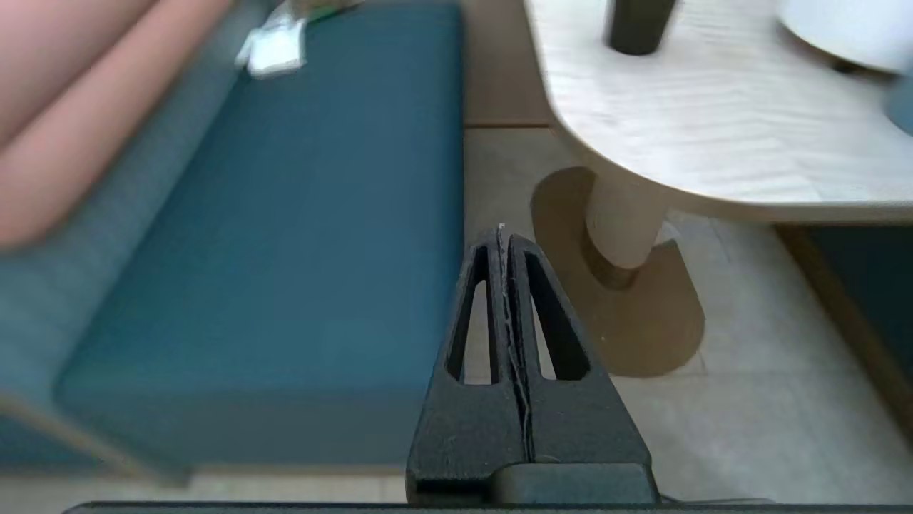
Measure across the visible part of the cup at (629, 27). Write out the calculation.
True size: about 5.9 cm
Edge pixels: (605, 27), (665, 27)
Size in pixels = 665 - 605 = 60 px
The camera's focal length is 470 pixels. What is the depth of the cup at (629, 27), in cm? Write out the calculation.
Distance = focal length * true size / size in pixels = 470 * 5.9 / 60 = 46.2 cm
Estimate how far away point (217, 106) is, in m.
0.935
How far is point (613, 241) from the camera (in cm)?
109.6
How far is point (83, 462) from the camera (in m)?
0.812
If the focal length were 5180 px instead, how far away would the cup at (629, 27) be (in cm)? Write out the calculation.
Distance = focal length * true size / size in pixels = 5180 * 5.9 / 60 = 509.4 cm
